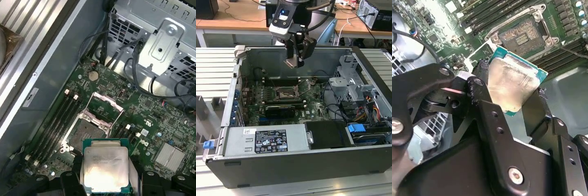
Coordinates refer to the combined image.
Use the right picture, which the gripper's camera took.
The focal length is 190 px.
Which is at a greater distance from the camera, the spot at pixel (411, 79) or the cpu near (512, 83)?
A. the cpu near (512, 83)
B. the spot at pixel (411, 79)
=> A.
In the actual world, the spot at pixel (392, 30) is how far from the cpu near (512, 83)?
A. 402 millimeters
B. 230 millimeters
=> B.
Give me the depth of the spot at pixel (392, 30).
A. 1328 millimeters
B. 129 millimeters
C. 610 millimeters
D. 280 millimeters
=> D.
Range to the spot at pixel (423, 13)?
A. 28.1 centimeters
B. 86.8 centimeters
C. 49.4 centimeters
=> A.
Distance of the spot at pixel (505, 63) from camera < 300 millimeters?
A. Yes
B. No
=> A.
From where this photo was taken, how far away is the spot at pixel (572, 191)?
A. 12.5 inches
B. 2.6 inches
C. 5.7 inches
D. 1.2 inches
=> B.
